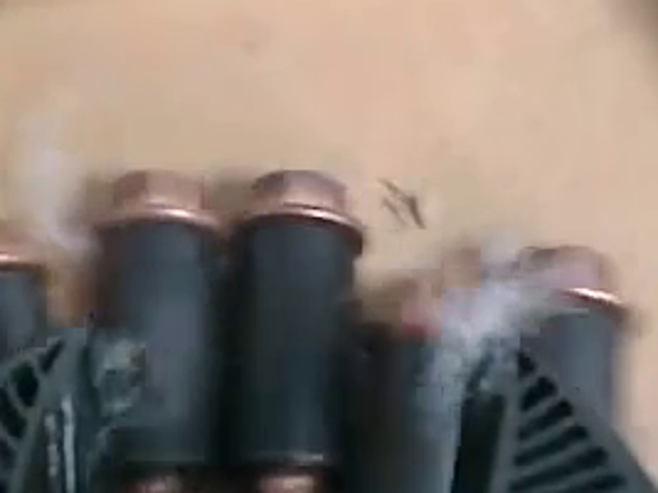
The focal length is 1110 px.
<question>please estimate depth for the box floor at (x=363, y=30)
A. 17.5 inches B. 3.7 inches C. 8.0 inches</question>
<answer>C. 8.0 inches</answer>
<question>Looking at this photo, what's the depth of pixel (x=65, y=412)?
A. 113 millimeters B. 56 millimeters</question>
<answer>A. 113 millimeters</answer>
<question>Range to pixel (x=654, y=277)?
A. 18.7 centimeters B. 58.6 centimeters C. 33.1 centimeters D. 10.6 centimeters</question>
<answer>A. 18.7 centimeters</answer>
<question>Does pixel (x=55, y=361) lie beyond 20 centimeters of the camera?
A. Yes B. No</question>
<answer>B. No</answer>
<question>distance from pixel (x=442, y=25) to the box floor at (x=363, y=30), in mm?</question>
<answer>15 millimeters</answer>
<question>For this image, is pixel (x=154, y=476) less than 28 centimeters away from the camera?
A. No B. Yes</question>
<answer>B. Yes</answer>
